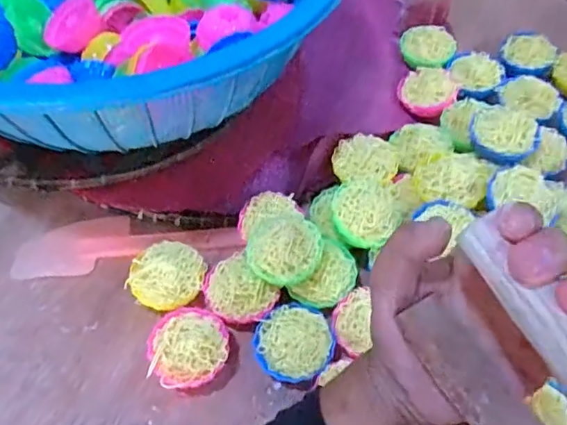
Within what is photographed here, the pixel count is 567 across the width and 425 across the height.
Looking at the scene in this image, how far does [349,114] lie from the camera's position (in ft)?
1.719

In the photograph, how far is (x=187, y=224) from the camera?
47.8cm

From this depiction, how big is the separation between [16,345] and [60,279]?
6.4 centimetres

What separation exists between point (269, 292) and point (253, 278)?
18 mm

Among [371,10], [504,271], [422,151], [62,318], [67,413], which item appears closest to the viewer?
[504,271]

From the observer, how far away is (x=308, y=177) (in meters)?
0.494

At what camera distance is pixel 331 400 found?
283 mm

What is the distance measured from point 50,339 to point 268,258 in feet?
0.637

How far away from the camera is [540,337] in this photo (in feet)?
0.657

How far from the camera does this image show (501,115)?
0.473m

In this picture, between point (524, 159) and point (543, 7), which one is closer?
point (524, 159)

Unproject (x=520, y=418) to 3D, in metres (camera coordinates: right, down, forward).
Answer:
(0.110, 0.096, 0.243)

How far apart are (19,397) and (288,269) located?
22.9cm

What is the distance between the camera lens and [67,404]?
0.399m

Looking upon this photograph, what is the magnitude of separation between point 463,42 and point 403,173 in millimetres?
237

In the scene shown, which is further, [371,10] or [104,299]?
[371,10]

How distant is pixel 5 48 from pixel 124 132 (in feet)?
0.498

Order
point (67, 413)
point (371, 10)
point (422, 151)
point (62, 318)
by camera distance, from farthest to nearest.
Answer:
1. point (371, 10)
2. point (422, 151)
3. point (62, 318)
4. point (67, 413)

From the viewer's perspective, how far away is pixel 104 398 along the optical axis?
40.3 cm

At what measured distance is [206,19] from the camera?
0.478 metres

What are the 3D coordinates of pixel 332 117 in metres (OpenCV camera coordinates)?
(0.049, -0.094, 0.519)

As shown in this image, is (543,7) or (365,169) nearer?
(365,169)

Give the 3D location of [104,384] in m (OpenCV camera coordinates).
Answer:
(-0.141, 0.135, 0.410)
